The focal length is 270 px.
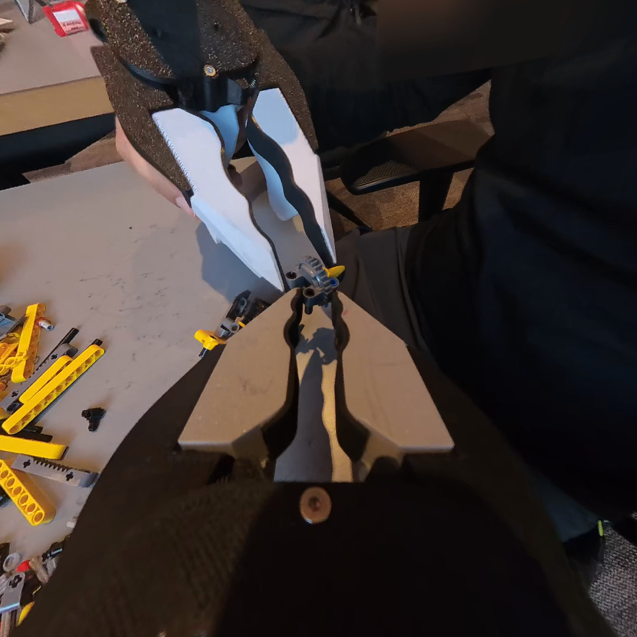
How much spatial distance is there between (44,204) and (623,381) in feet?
1.787

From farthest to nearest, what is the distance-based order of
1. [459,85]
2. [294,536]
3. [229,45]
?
[459,85]
[229,45]
[294,536]

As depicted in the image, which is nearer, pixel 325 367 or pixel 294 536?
pixel 294 536

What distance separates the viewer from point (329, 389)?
0.636ft

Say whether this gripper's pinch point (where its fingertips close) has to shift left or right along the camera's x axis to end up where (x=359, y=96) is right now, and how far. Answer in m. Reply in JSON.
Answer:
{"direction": "right", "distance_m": 0.044}

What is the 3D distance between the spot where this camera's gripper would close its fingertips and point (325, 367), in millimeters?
72

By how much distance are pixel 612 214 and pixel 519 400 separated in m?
0.141

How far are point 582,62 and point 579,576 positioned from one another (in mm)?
389

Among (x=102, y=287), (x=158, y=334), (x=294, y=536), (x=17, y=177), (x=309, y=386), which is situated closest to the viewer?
(x=294, y=536)

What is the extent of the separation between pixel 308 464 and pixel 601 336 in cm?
19.8

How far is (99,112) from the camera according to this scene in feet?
0.979

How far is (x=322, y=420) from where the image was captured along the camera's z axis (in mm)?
184

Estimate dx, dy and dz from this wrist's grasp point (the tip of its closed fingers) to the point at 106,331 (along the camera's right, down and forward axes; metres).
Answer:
(-0.177, 0.026, 0.072)

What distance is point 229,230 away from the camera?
0.136 m

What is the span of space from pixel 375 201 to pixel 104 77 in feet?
4.291

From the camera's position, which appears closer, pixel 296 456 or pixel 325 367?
pixel 296 456

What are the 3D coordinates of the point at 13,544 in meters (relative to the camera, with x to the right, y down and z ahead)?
(-0.179, 0.133, 0.157)

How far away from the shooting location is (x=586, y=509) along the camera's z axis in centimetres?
24.1

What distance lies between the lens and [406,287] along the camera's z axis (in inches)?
12.77

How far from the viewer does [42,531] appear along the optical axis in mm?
160

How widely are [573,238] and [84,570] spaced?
10.00 inches

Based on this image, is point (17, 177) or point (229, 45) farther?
point (17, 177)

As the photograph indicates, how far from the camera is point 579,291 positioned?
0.553ft

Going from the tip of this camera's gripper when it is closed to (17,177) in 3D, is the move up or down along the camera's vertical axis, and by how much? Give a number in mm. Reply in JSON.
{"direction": "up", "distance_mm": 179}

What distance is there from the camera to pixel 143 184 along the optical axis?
0.317 metres

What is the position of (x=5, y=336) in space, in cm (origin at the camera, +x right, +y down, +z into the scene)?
(-24.4, 1.4, 20.8)

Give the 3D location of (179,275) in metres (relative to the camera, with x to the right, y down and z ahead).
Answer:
(-0.130, -0.041, 0.250)
